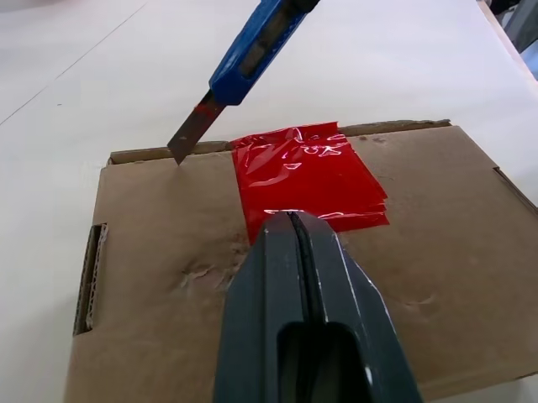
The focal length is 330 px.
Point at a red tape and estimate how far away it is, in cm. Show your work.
Location: (309, 175)
Edges: (238, 190), (369, 171)
Apparent span = √((369 - 238)² + (190 - 171)²) = 132 px
Actual span ≈ 5.1 cm
Depth = focal length × actual span / apparent span = 330 × 5.1 / 132 = 12.7 cm
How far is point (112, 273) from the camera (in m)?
0.098
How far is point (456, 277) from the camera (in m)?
0.101
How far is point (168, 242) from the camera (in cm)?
10.6
